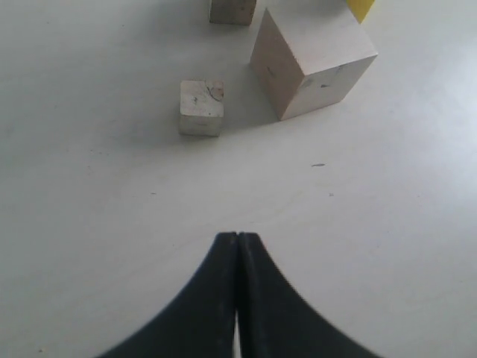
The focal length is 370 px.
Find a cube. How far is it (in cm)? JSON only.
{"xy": [201, 96], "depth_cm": 33.7}
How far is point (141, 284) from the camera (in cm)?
30.1
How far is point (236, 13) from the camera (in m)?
0.412
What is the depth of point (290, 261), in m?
0.328
